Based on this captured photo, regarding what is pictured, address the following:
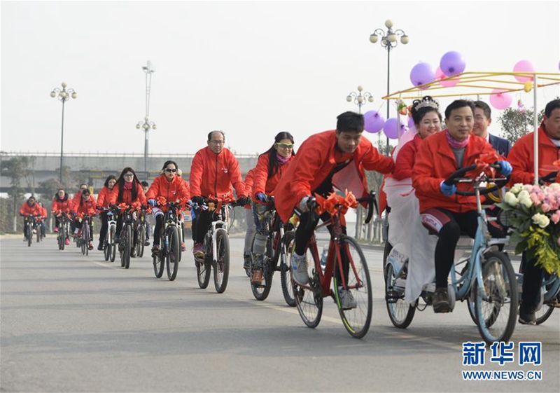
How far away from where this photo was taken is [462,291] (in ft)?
24.9

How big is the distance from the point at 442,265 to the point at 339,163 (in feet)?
4.39

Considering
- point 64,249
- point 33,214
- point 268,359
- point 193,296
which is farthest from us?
point 33,214

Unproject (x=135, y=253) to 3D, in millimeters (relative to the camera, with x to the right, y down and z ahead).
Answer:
(-3116, 1237, 21016)

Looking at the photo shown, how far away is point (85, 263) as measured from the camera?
20.9 metres

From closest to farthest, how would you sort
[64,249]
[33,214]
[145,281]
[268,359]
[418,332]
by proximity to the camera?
[268,359] → [418,332] → [145,281] → [64,249] → [33,214]

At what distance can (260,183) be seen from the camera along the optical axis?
11.3m

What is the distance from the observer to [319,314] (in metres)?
8.46

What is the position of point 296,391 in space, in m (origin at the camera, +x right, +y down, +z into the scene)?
(0.10, 1.14, 5.71)

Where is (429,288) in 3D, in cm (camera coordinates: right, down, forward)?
(121, 74, 789)

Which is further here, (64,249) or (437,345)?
(64,249)

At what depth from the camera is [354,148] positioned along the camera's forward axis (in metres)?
8.13

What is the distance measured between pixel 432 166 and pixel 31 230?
30007 millimetres

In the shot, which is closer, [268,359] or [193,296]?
[268,359]

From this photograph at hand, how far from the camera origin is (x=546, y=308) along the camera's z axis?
909 centimetres

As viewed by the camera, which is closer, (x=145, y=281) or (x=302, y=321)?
(x=302, y=321)

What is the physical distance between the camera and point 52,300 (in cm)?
1183

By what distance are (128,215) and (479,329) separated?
1334cm

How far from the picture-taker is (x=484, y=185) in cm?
909

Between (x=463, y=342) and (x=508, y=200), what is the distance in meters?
1.17

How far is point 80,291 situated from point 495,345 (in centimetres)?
742

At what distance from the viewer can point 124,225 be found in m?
19.5

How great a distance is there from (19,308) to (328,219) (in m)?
4.15
